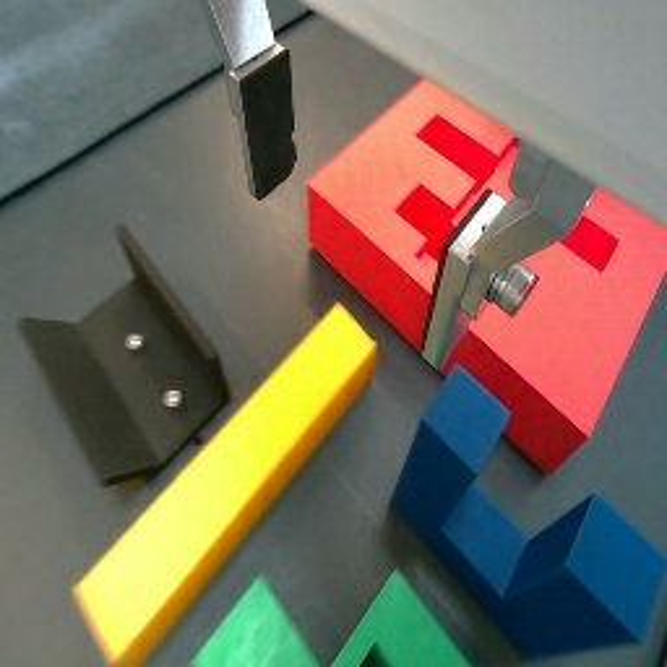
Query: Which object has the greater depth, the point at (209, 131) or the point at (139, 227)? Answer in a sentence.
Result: Checking the point at (209, 131) against the point at (139, 227), the farther from the camera turns out to be the point at (209, 131).
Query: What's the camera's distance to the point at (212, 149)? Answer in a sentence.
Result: The photo places the point at (212, 149) at a depth of 41.2 centimeters.
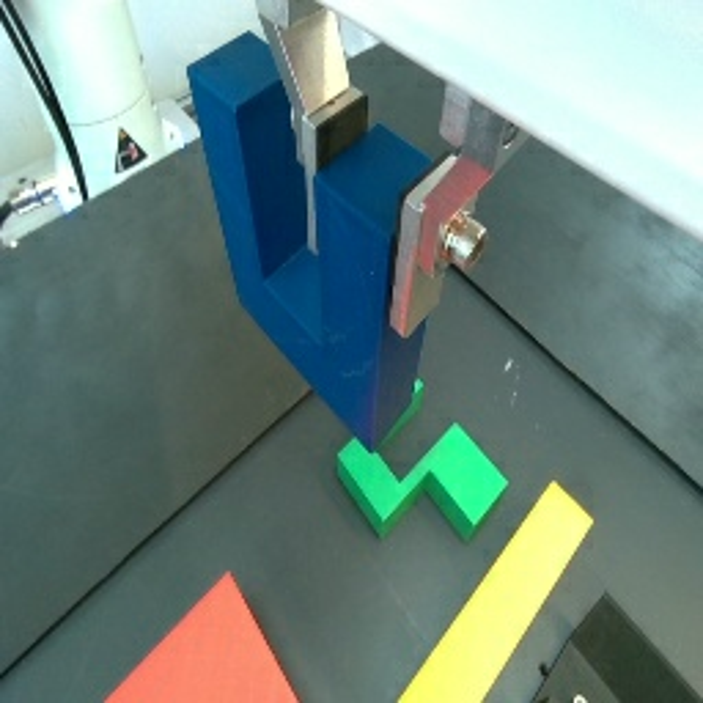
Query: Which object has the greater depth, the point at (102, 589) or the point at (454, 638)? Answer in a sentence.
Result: Checking the point at (102, 589) against the point at (454, 638), the farther from the camera turns out to be the point at (102, 589).
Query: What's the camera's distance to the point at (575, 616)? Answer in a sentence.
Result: The photo places the point at (575, 616) at a depth of 34.2 centimeters.
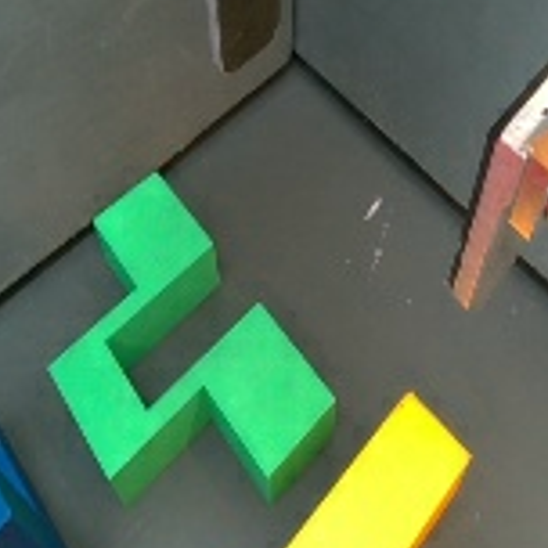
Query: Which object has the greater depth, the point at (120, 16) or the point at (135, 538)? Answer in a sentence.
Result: Checking the point at (120, 16) against the point at (135, 538), the farther from the camera turns out to be the point at (120, 16).
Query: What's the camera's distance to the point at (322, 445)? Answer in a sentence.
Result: The photo places the point at (322, 445) at a depth of 29.7 centimeters.
